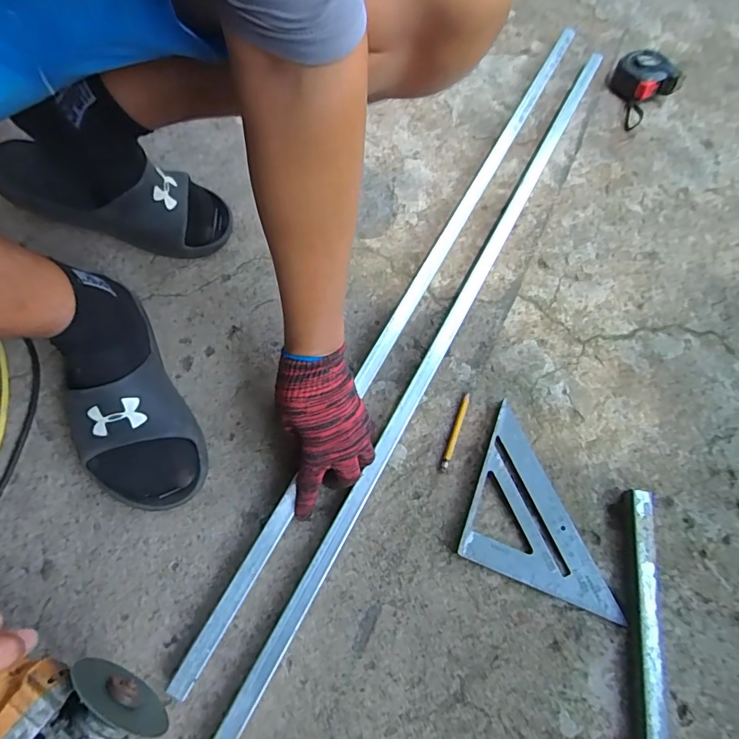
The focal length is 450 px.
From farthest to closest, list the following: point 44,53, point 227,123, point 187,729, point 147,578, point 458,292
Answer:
point 227,123
point 458,292
point 147,578
point 187,729
point 44,53

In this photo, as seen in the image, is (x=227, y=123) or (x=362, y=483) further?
(x=227, y=123)

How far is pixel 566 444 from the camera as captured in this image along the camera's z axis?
1.714 ft

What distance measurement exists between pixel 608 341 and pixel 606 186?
25.7 centimetres

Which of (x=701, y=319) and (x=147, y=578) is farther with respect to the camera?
(x=701, y=319)

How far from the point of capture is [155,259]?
59.2 cm

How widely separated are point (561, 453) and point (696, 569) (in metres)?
0.171

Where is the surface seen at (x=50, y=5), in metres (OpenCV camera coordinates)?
(-0.224, -0.255, 0.317)

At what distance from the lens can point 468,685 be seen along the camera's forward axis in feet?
1.404

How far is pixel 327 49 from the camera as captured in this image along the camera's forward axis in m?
0.259

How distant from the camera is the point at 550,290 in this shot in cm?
59.5

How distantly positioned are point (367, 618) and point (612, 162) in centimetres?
70.4

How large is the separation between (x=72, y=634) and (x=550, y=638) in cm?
46.2

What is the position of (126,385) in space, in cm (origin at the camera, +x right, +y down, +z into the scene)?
(-24.2, 1.6, 45.0)

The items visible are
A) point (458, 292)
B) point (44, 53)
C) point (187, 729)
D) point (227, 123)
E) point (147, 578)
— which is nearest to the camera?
point (44, 53)

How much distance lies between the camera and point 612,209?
2.117 feet

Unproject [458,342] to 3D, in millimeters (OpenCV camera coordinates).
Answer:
(111, -33, 563)

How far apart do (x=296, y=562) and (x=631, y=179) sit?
695mm

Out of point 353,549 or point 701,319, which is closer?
point 353,549

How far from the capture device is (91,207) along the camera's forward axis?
538 millimetres

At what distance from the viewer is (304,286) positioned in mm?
377

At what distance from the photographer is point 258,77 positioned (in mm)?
281

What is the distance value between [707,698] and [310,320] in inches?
20.22
